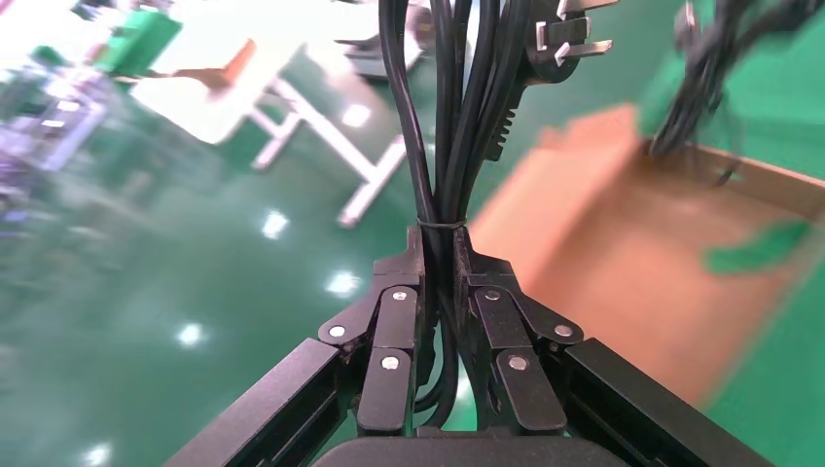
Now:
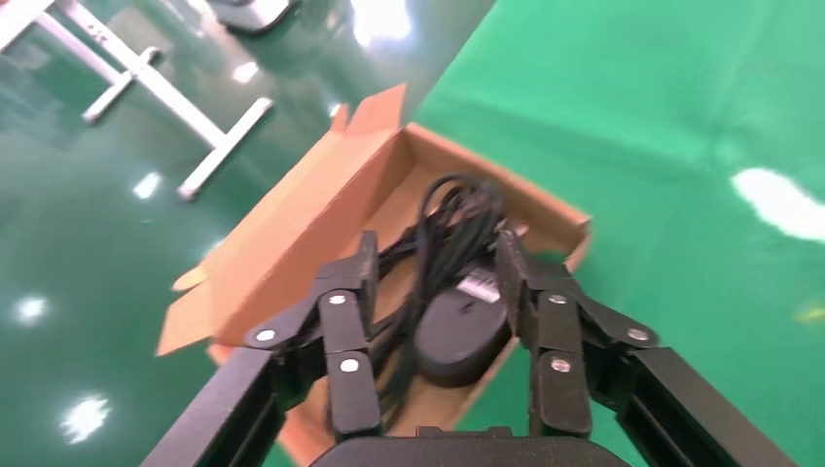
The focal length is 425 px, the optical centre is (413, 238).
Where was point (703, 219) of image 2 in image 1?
out of view
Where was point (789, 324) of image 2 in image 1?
out of view
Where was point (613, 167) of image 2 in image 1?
out of view
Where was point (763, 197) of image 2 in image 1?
out of view
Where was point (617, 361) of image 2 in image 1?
on the gripper
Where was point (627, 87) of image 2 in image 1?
out of view
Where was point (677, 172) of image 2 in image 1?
out of view
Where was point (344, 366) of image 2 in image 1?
on the gripper
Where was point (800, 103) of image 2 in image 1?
out of view
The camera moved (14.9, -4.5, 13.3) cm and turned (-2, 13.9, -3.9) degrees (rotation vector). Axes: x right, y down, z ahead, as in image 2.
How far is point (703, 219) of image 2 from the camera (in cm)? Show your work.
In image 1: out of view, so can't triangulate
Depth: about 31.6 cm
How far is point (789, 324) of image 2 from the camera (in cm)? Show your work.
In image 1: out of view, so can't triangulate
Depth: about 27.3 cm
